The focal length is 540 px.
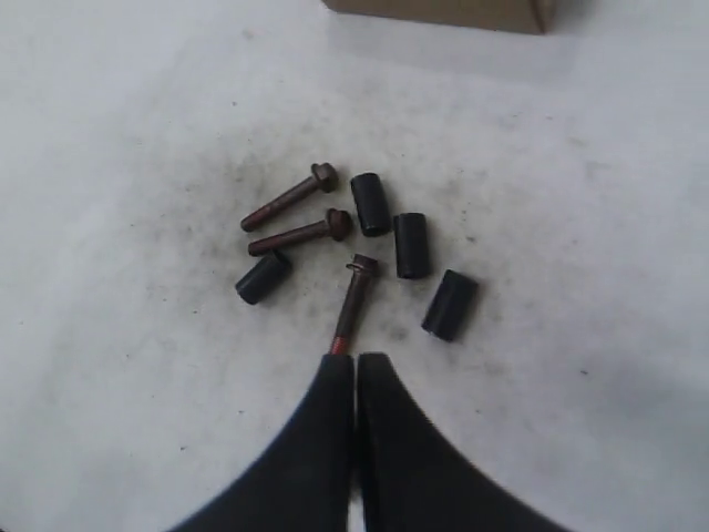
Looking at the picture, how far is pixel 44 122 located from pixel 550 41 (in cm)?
43.1

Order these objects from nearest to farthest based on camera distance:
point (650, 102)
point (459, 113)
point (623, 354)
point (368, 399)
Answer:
point (368, 399) < point (623, 354) < point (650, 102) < point (459, 113)

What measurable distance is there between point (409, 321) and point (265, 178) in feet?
0.468

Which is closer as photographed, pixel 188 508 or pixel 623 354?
pixel 623 354

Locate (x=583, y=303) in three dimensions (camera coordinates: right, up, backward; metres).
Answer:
(0.109, -0.030, -0.261)

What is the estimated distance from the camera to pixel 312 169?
13.14 inches

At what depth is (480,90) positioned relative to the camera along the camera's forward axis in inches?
12.31

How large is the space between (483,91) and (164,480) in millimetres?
306

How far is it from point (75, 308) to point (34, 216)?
10.6 centimetres

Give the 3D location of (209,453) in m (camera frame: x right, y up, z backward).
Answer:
(-0.089, -0.130, -0.334)

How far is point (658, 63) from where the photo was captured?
273 mm

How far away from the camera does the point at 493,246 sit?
0.287 m

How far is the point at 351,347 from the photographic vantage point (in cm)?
30.9

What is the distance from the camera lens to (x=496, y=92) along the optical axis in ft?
1.010

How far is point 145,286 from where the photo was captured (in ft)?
1.280

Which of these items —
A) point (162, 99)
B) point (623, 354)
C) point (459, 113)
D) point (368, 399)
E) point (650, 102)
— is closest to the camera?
point (368, 399)

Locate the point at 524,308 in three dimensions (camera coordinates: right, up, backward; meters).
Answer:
(0.085, -0.034, -0.273)

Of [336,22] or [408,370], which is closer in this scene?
[408,370]

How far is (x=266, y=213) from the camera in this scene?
350 mm

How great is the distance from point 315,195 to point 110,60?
0.258 m

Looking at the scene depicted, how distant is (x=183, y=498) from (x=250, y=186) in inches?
7.87

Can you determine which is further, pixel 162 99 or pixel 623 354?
pixel 162 99

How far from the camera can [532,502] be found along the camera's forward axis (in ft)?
0.823
